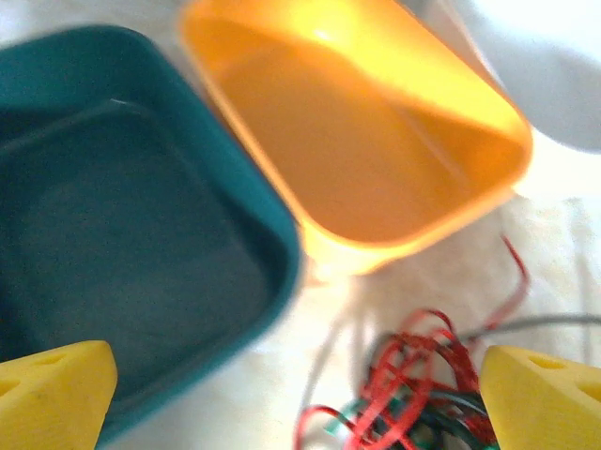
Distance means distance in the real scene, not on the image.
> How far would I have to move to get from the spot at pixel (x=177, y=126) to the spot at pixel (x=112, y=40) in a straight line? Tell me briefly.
Around 2.7 inches, point to point.
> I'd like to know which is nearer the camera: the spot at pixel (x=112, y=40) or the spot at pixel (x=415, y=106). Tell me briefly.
Looks like the spot at pixel (x=112, y=40).
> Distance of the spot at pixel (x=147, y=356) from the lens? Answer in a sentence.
I'd say 8.3 inches.
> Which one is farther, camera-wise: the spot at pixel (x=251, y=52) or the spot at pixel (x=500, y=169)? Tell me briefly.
Farther: the spot at pixel (x=251, y=52)
